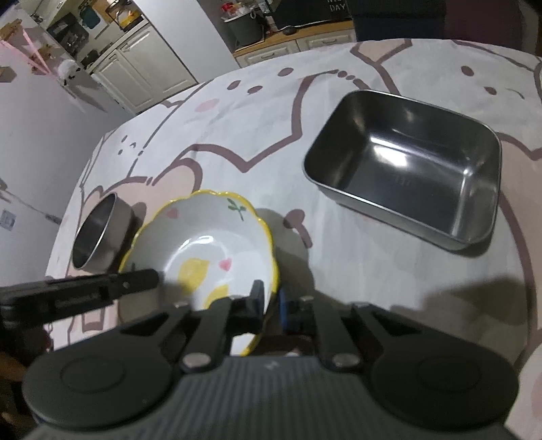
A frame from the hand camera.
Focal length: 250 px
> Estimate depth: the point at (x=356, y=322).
About 0.080 m
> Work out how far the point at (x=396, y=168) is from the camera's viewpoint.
About 0.192 m
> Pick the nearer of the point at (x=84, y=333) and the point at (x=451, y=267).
The point at (x=451, y=267)
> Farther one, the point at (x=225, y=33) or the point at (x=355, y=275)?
The point at (x=225, y=33)
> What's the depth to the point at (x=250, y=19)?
About 1.381 m
